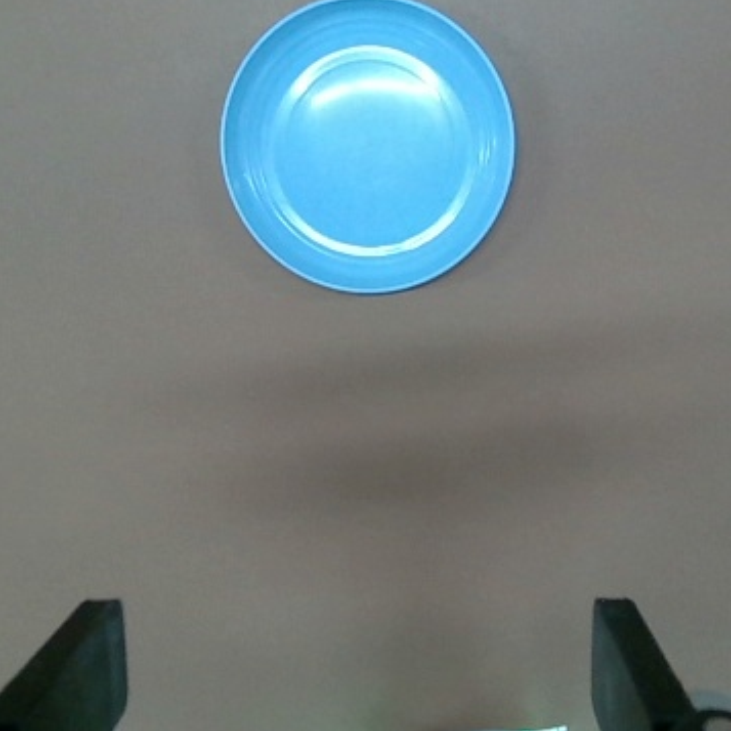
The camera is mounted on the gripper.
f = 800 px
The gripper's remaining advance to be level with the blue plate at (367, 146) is 15.8in.
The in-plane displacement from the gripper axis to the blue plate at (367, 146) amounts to 0.8in to the left and 5.7in up.
